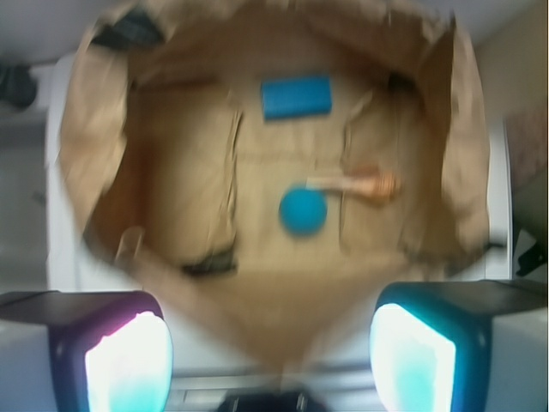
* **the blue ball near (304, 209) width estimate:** 4 centimetres
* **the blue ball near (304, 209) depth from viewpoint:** 23 centimetres
